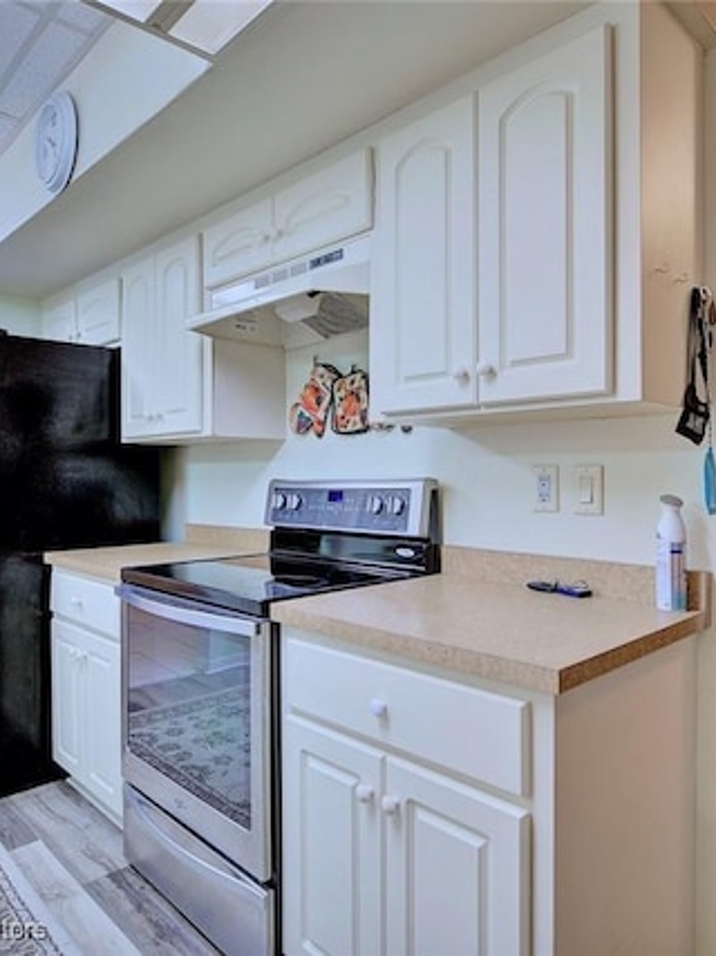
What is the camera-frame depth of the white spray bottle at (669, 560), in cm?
145.2
